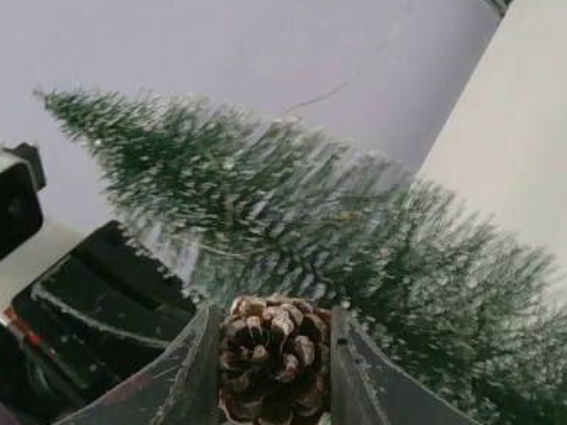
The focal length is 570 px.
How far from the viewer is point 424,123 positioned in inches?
32.54

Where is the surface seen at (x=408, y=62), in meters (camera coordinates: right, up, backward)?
(0.175, 0.210, -0.811)

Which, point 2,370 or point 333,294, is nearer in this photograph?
point 333,294

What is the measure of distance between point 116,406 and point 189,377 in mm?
15

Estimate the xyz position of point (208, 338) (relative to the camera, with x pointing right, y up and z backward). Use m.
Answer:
(-0.016, -0.026, -0.119)

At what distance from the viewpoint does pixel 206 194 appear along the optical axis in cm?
19.8

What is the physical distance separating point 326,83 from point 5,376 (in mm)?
567

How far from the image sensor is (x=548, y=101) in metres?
0.609

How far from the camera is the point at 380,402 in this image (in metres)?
0.086

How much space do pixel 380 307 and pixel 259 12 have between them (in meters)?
0.594

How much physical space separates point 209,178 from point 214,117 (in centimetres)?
2.2

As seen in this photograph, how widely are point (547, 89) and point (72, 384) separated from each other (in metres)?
0.571

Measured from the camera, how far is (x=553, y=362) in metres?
0.198

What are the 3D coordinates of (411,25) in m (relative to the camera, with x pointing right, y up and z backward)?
(0.179, 0.260, -0.810)

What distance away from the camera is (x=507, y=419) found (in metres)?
0.196

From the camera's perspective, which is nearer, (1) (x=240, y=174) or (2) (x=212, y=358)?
(2) (x=212, y=358)

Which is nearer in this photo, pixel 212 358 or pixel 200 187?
pixel 212 358

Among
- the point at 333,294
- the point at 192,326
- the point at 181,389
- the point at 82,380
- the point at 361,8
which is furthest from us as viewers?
the point at 361,8

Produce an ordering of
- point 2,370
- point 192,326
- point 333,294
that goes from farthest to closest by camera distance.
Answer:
point 2,370, point 333,294, point 192,326

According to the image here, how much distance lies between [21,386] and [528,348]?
251mm

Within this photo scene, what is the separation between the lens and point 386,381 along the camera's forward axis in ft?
0.312

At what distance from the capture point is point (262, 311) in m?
0.143

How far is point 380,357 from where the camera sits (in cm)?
10.8
